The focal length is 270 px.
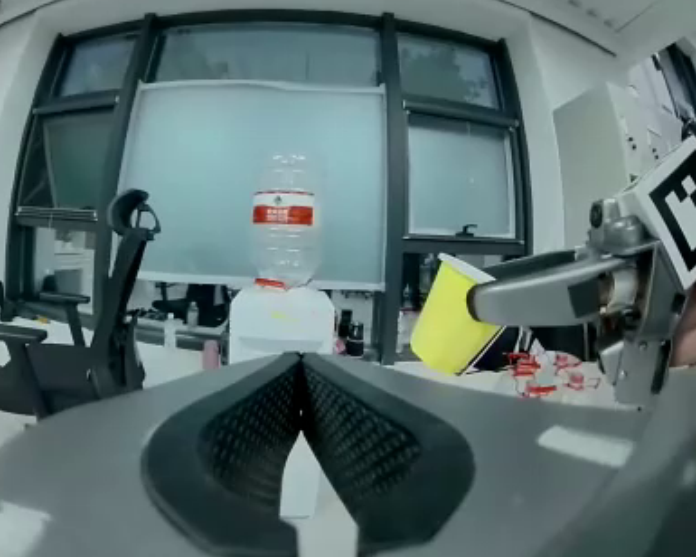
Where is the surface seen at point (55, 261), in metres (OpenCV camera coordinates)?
(-1.947, -0.024, 1.219)

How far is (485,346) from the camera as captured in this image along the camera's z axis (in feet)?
0.65

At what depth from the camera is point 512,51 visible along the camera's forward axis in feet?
4.77

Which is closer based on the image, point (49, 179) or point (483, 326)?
point (483, 326)

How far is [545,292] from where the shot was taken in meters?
0.15

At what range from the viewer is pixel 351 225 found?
1.47 meters

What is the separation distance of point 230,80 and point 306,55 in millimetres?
513

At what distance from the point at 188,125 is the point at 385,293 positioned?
1.47 m

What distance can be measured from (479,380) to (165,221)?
185.9 centimetres

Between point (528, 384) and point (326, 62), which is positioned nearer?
point (528, 384)

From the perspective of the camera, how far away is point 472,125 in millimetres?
1530

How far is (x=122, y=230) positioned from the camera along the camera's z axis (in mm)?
623

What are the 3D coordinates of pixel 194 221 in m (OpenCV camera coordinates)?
(-0.830, -0.293, 1.307)

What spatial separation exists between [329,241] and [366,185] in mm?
373

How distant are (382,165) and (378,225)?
34.2 centimetres

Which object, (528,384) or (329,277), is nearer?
(528,384)

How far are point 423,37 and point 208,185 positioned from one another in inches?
68.98

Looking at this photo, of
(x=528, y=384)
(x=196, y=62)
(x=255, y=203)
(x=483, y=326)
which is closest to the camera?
(x=483, y=326)

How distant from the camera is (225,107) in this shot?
1.25 meters

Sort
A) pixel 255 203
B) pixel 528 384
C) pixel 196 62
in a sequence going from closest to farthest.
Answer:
1. pixel 255 203
2. pixel 528 384
3. pixel 196 62

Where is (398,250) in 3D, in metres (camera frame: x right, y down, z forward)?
(0.269, -0.144, 1.457)

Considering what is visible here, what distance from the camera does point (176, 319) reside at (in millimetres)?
1398

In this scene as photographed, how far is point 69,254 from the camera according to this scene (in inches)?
48.55
